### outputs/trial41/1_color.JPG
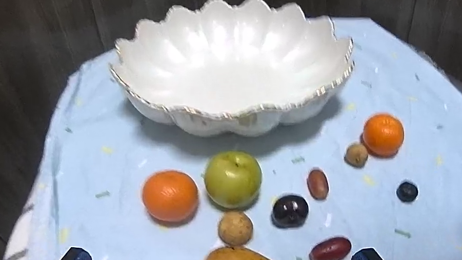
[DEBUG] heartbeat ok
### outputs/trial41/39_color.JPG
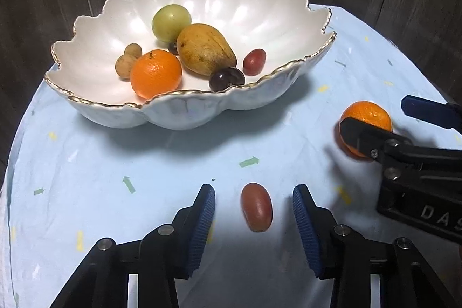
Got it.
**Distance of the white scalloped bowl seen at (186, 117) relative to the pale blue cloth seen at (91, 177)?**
10.1 centimeters.

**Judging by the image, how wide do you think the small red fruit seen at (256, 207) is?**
1.9 centimeters.

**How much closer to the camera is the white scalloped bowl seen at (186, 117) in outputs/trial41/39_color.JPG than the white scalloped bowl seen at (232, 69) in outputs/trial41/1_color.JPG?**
30.2 centimeters.

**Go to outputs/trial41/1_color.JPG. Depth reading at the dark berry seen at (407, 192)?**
25.1 centimeters.

